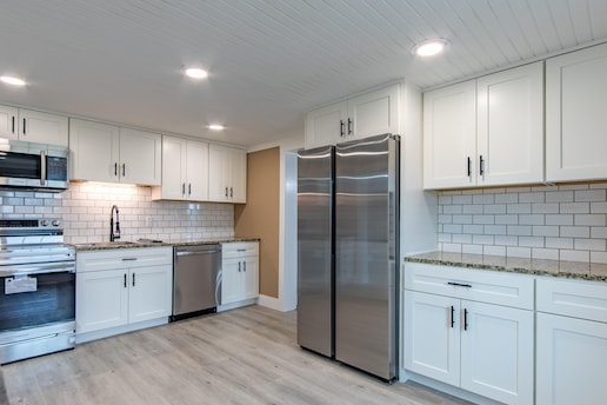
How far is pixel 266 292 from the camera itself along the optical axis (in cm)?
484

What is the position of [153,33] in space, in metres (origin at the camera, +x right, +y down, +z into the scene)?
(-0.86, -0.96, 2.05)

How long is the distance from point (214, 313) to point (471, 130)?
3496 mm

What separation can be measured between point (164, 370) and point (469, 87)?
127 inches

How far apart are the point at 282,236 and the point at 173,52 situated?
2.80 m

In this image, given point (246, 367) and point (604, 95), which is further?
point (246, 367)

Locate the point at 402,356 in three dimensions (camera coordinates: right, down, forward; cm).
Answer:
(75, 117, 270)

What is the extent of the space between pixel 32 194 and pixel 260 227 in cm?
260

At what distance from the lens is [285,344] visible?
3.41 metres

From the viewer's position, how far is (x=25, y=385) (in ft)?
8.21

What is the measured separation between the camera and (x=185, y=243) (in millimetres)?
4097

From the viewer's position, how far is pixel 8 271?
9.61 feet

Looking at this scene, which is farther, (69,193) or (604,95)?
(69,193)

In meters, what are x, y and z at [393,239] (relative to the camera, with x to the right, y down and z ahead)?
(0.67, 0.28, 2.68)

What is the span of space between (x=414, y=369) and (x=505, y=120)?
6.23ft

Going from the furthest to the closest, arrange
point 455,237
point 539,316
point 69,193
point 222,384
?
point 69,193, point 455,237, point 222,384, point 539,316

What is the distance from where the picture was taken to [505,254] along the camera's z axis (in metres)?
2.79

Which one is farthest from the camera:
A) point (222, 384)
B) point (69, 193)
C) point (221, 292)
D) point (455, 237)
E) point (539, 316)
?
point (221, 292)

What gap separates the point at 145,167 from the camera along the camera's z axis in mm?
4093

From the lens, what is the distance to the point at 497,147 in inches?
102

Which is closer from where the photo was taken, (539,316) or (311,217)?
(539,316)

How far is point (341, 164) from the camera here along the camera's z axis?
2.99m

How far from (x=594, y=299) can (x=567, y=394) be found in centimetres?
56
